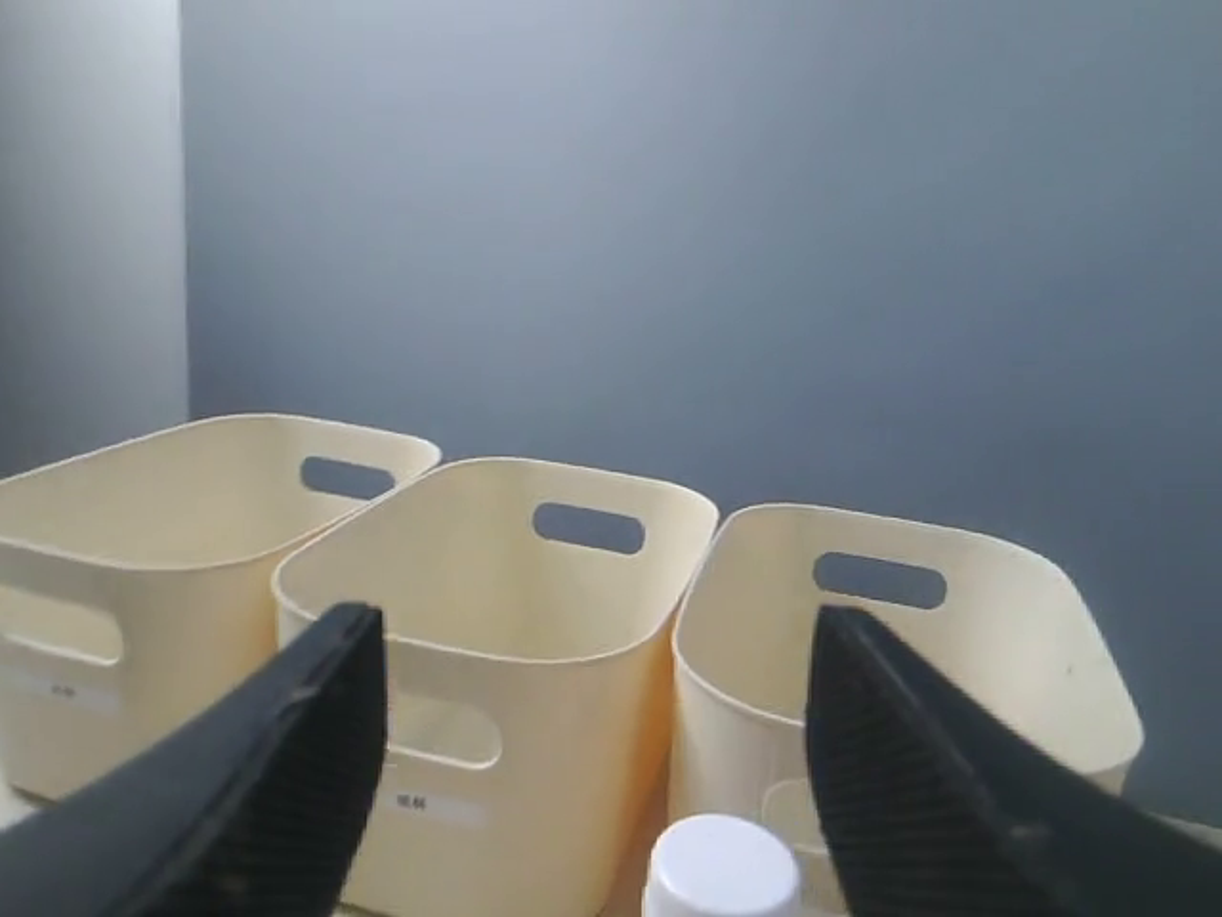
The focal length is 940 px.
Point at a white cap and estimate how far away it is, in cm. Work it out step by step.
Location: (715, 864)
Endpoints: (650, 865), (795, 865)
Apparent span = 795 - 650 = 145 px
True span: about 3.8 cm
Distance = focal length * true span / apparent span = 940 * 3.8 / 145 = 24.6 cm
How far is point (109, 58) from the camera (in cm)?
115.2
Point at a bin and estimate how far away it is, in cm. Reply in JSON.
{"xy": [527, 619], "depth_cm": 62.2}
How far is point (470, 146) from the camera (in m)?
0.944
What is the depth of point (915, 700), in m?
0.092
